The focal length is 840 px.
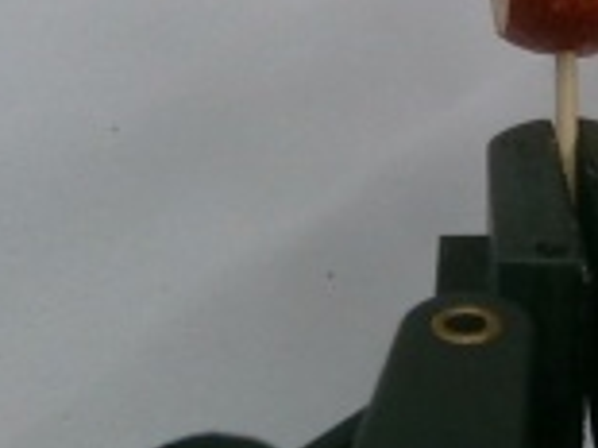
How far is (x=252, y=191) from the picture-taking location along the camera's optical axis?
0.506 feet

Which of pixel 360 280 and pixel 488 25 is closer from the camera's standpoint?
pixel 360 280

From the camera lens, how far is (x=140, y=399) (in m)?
0.138

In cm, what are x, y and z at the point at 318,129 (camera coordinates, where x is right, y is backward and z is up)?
(0.4, -15.9, 1.8)

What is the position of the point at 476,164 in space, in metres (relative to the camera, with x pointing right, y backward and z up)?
(0.033, -0.152, 0.011)

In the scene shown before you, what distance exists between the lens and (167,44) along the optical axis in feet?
0.570

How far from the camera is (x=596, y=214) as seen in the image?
0.081 m

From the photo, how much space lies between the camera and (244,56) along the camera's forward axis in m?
0.170

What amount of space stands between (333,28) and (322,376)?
0.073 metres

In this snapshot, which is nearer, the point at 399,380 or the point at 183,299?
the point at 399,380

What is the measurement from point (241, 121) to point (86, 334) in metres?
0.046

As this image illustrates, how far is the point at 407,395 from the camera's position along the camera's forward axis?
63mm

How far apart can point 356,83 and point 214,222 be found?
39 mm

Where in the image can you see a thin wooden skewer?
(569, 90)

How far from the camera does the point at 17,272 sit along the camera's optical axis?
15.2 centimetres

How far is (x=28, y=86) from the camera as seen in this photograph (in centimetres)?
17.2

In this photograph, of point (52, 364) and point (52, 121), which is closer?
point (52, 364)

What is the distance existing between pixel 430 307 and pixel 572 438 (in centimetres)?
1.8
